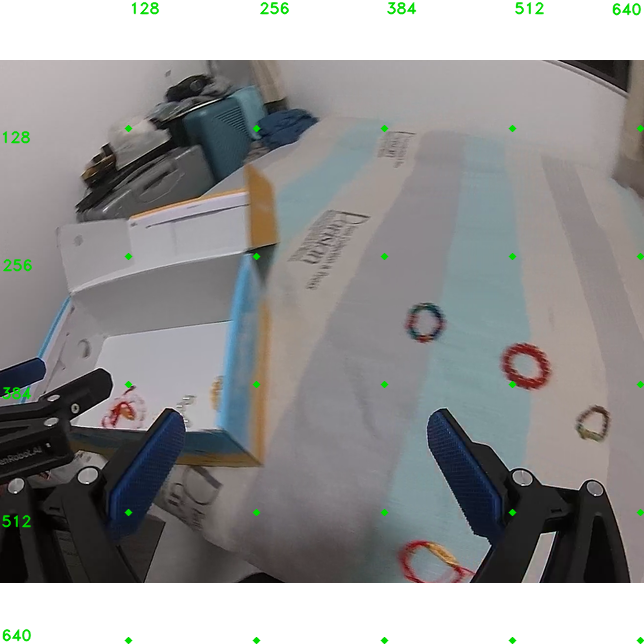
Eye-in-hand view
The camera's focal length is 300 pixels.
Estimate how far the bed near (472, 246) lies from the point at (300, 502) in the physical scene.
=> 52.0 cm
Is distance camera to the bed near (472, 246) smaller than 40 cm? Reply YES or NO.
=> NO
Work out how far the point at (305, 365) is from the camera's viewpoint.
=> 38.4 cm
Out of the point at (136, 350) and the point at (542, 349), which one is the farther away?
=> The point at (136, 350)
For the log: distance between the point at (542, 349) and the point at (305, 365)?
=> 34.2 cm
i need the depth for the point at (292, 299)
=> 46.6 cm
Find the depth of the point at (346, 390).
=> 35.3 cm
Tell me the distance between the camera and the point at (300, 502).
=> 27.5 cm
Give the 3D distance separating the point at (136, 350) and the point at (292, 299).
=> 27.7 cm
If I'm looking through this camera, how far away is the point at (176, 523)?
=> 70.5 cm
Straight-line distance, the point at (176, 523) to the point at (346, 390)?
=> 80.9 cm
